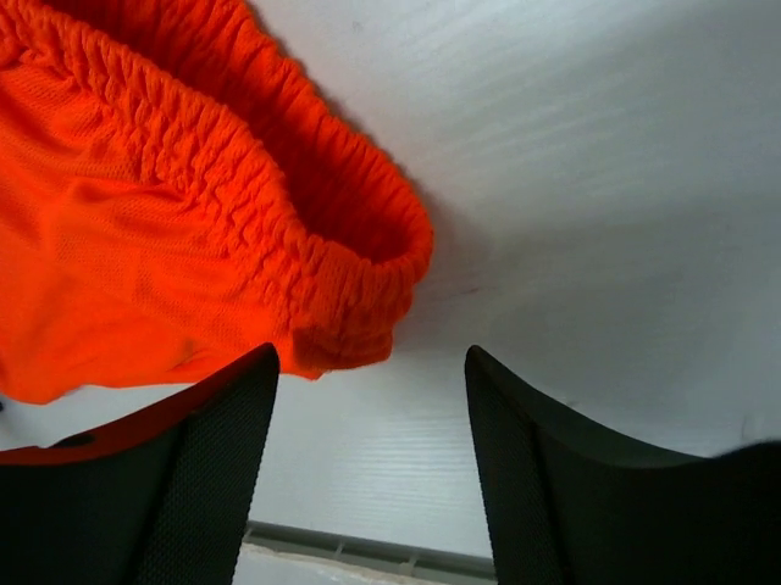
(1) What is the remaining forward travel for the fingers to reach the fabric seen at (197, 216)? Use centimetres. Round it. Say it as you would aloud.
Solution: Four centimetres.
(2) To grab the fabric seen at (197, 216), do I steer left or right?
Solution: Left.
